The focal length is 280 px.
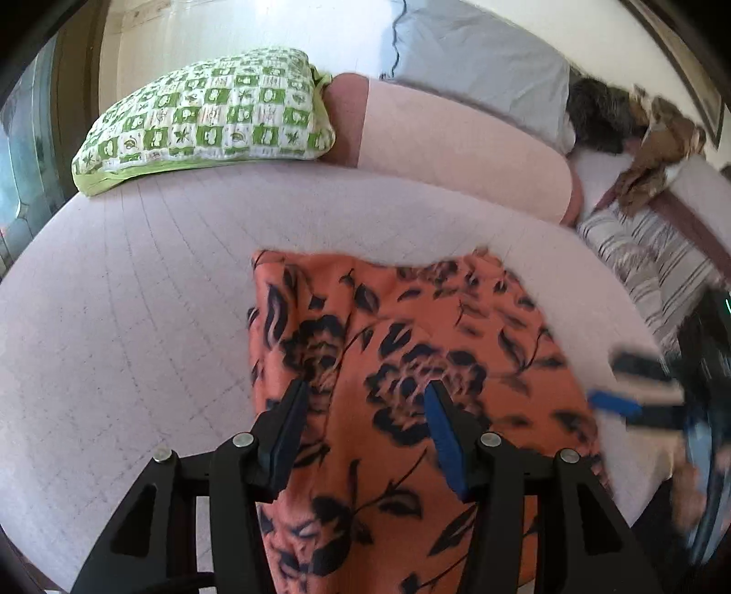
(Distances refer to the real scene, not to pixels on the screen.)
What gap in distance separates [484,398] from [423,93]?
67.1 cm

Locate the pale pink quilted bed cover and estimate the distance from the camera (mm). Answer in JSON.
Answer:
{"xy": [137, 297], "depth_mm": 198}

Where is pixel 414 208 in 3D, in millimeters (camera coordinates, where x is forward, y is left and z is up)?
(439, -82, 172)

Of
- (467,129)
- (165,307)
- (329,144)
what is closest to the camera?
(165,307)

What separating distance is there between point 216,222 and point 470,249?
1.132 ft

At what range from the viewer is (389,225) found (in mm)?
371

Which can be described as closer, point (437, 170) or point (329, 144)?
point (329, 144)

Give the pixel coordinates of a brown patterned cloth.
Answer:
(658, 142)

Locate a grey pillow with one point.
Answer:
(480, 60)

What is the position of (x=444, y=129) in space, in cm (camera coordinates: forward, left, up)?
(54.2, -18.8, 43.2)

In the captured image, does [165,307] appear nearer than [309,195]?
Yes

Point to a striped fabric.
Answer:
(649, 256)

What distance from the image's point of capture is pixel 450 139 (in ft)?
1.817

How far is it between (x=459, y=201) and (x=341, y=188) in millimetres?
254

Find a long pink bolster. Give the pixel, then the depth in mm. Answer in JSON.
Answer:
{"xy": [457, 137], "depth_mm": 553}

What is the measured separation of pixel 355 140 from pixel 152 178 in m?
0.423

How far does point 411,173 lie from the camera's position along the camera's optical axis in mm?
588

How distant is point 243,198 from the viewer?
347mm

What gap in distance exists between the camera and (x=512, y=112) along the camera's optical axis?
0.558 m

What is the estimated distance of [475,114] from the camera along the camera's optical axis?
53.9 cm

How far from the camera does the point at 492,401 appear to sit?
0.173 metres

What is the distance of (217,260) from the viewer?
0.828ft
